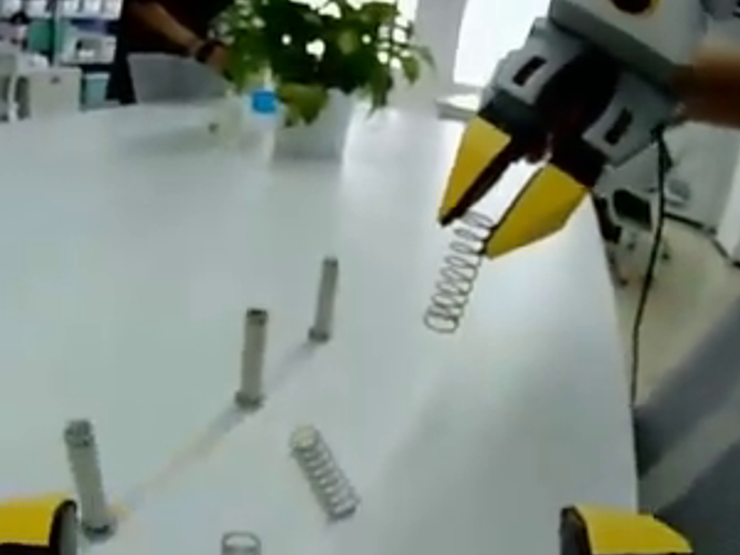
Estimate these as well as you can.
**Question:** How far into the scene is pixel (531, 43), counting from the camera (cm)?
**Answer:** around 23.1 centimetres

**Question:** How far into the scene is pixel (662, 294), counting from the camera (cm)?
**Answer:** around 289.4 centimetres

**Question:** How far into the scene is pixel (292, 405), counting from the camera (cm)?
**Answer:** around 28.7 centimetres

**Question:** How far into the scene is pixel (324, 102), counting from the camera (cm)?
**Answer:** around 84.5 centimetres

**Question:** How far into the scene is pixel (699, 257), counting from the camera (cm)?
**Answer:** around 383.1 centimetres

